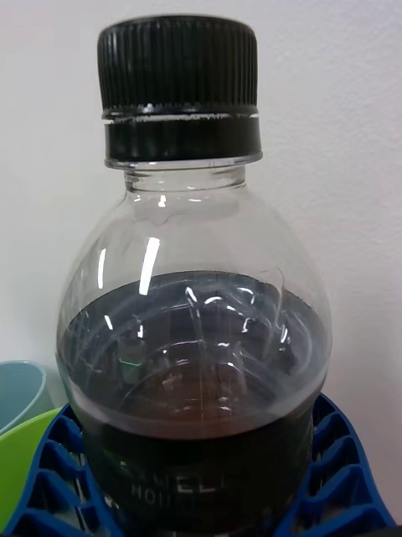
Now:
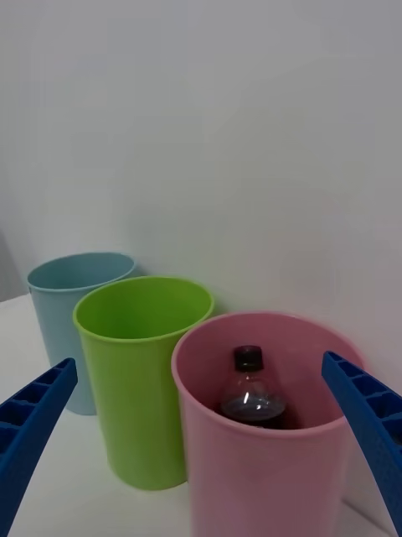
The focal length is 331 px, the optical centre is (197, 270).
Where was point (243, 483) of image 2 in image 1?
out of view
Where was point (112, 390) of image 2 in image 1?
out of view
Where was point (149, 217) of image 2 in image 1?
[53, 317]
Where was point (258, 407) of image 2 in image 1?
out of view
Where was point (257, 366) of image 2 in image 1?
out of view
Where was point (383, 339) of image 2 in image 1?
out of view
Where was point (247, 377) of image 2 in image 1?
out of view
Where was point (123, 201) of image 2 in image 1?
[18, 295]
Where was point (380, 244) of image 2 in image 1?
out of view
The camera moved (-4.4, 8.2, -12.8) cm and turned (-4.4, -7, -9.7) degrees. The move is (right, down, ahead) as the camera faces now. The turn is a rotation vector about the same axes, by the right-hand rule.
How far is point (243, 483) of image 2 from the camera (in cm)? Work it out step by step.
Same point in image 1: out of view, so can't triangulate
Depth by eye ≈ 24.3 cm
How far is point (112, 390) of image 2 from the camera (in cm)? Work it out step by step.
Same point in image 1: out of view, so can't triangulate
Depth by eye ≈ 35.5 cm
